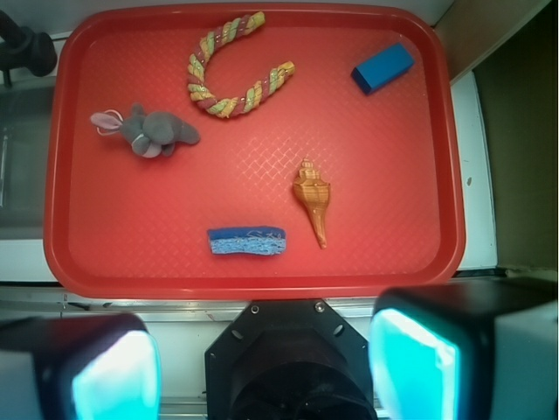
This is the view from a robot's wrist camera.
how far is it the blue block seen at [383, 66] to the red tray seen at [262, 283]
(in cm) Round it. 26 cm.
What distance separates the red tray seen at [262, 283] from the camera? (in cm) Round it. 27 cm.
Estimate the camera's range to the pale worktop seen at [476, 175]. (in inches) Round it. 12 in.
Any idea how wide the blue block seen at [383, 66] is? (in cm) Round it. 3 cm.
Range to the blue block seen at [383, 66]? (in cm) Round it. 30 cm.
